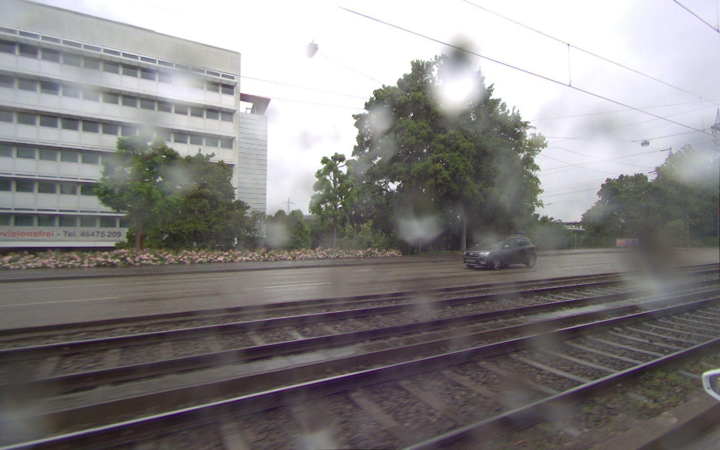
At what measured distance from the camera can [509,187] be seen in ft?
99.7

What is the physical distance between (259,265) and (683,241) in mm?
60394

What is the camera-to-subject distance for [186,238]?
1200 inches

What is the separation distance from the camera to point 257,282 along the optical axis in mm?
11652

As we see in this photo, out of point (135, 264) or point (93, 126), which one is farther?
point (93, 126)

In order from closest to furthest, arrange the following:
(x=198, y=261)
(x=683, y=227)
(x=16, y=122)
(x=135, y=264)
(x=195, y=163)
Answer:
1. (x=135, y=264)
2. (x=198, y=261)
3. (x=195, y=163)
4. (x=16, y=122)
5. (x=683, y=227)

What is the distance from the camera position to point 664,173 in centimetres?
5550

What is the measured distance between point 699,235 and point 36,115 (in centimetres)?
8831

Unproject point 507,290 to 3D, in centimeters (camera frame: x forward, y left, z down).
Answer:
(1021, -401, 166)

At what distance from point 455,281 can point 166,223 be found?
2586cm

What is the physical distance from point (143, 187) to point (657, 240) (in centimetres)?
5689

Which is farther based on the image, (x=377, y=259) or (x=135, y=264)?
(x=377, y=259)

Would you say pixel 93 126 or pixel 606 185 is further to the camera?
pixel 606 185

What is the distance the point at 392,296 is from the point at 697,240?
216 ft

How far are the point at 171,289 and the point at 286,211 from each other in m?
65.8

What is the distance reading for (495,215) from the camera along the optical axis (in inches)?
1269

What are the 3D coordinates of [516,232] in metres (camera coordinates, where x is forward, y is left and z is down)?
(30.98, -12.86, 0.38)

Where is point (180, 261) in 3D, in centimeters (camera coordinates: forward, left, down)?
(1871, 922, 163)

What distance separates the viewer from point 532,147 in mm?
37339

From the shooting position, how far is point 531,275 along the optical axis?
41.4 ft

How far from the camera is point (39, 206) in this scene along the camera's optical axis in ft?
128

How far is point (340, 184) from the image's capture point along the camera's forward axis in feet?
79.2

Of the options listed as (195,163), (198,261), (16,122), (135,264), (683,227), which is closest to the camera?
(135,264)
